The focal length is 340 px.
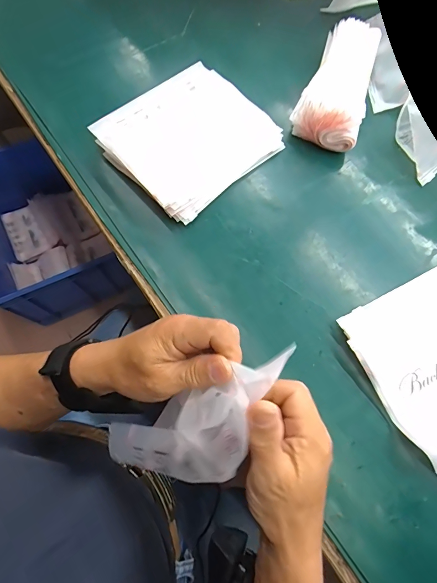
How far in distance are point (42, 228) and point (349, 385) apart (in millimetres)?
1171

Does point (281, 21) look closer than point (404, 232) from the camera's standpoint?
No

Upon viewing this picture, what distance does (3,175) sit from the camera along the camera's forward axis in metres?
1.077

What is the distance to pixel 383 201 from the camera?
0.451 meters

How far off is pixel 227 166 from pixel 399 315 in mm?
282

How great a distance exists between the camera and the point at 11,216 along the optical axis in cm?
120.8

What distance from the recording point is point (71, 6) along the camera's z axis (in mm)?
589

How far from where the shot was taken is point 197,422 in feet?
0.811

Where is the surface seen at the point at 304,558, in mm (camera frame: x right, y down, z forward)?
(61, 189, 244)

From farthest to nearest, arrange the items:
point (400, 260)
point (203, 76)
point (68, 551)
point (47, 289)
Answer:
point (47, 289), point (203, 76), point (400, 260), point (68, 551)

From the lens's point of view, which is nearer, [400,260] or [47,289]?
[400,260]

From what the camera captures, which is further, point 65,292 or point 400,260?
point 65,292

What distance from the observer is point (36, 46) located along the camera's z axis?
2.052 feet

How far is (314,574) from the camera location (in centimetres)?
24.5

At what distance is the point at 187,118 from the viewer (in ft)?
1.523

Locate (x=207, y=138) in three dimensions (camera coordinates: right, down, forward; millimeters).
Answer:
(-15, -205, 461)

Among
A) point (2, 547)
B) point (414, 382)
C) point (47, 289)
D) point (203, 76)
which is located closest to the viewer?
point (2, 547)

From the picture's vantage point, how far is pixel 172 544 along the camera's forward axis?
39.2 cm

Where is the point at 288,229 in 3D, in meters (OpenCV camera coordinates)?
(0.088, -0.078, 0.431)

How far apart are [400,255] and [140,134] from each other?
1.184 feet

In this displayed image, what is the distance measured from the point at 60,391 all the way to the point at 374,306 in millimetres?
340

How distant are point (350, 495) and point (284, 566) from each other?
0.415 feet

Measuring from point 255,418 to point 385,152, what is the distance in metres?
0.438
